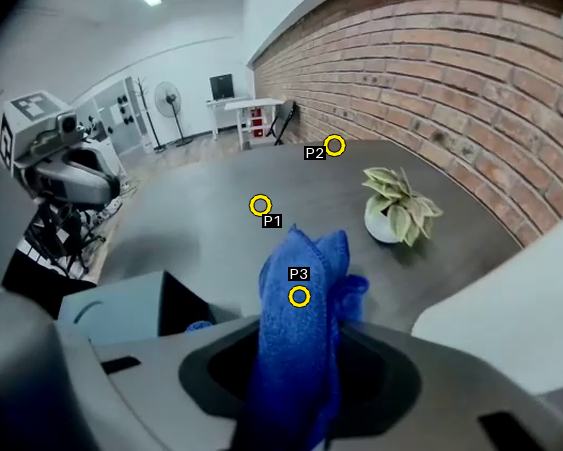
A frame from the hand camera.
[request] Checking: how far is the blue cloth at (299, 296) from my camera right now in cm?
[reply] Somewhere near 6.6 cm.
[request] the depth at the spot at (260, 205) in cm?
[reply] It's 25.1 cm away.
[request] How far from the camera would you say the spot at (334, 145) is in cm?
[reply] Estimated at 42.8 cm.
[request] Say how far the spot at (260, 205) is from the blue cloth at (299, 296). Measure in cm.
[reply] It's about 19.9 cm.
